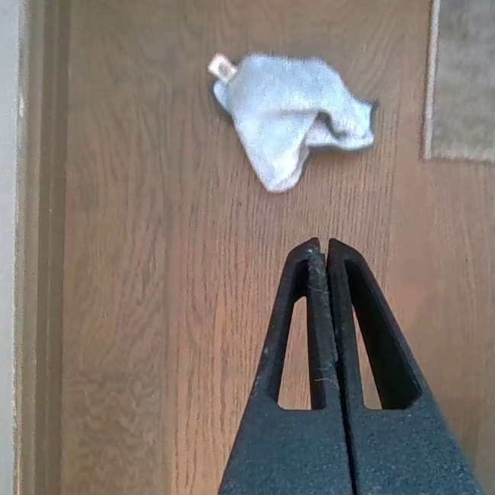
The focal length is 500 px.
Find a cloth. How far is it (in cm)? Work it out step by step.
Position in the image: (289, 115)
Opposite edges: (235, 131), (339, 75)
Apparent span = sqrt((339 - 235)**2 + (131 - 75)**2) = 118 px
Physical span ~ 12.0 cm
Depth = focal length * physical span / apparent span = 500 * 12.0 / 118 = 50.8 cm
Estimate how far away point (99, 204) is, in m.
0.564
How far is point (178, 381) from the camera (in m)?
0.587
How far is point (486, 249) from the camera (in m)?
0.573
